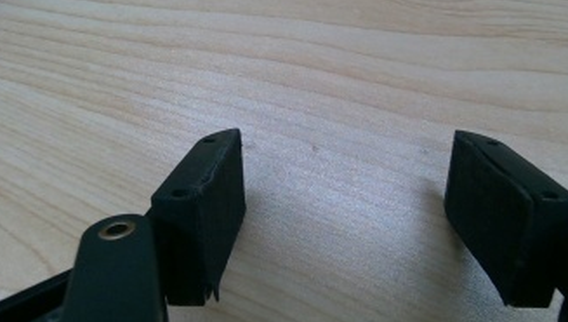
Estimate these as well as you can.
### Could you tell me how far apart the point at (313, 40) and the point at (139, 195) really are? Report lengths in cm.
The distance of the point at (313, 40) from the point at (139, 195) is about 7.8cm.

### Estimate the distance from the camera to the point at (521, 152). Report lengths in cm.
The z-distance from the camera to the point at (521, 152) is 10.9cm.

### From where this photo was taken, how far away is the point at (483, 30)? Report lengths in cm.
From where the picture was taken, the point at (483, 30) is about 13.3cm away.

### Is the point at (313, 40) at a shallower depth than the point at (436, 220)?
no

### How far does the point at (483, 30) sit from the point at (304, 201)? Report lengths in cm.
The segment joining the point at (304, 201) and the point at (483, 30) has a length of 9.4cm.

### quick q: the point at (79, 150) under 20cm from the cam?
yes

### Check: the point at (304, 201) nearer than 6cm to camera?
no

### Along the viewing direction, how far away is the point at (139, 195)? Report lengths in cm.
From the lens, the point at (139, 195) is about 11.2cm away.

